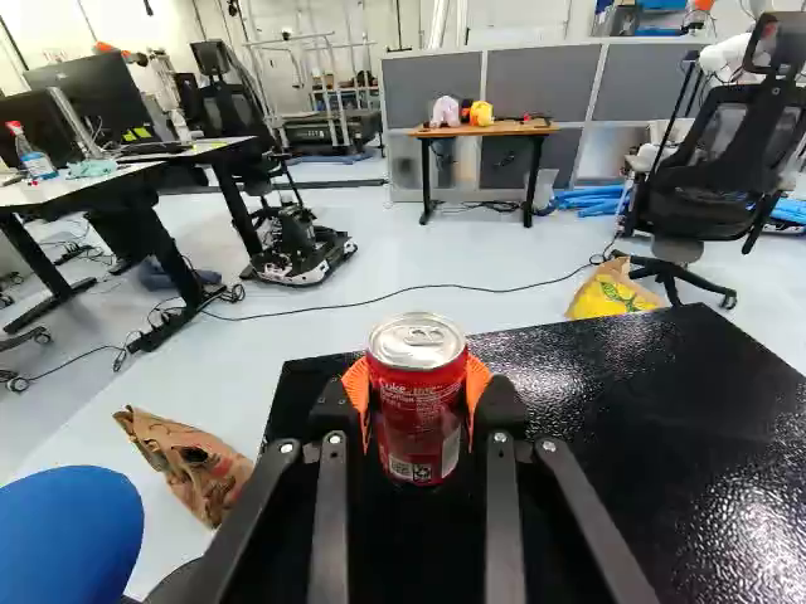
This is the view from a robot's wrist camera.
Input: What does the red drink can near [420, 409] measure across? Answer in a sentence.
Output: The span of the red drink can near [420, 409] from edge to edge is 4.4 cm.
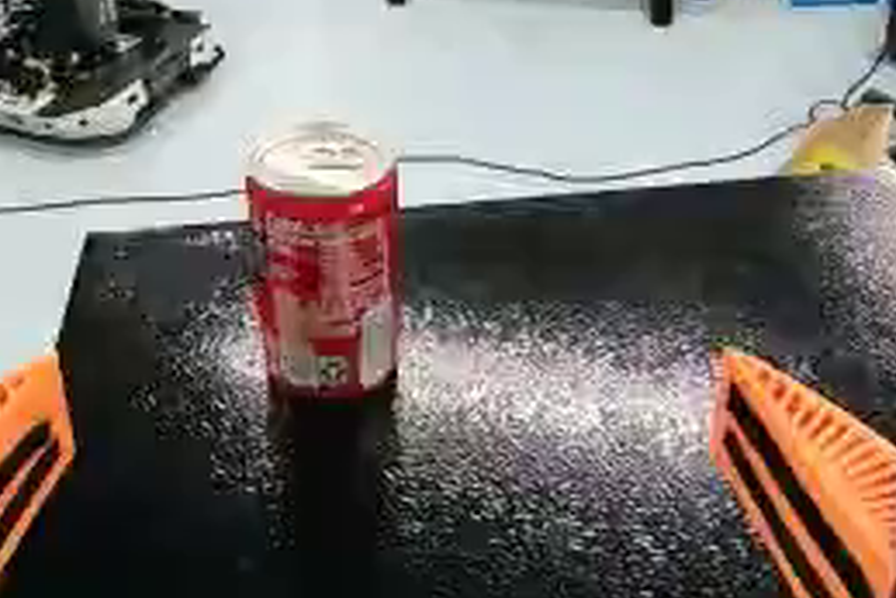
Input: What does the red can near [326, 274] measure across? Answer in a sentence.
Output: The span of the red can near [326, 274] from edge to edge is 5.3 cm.
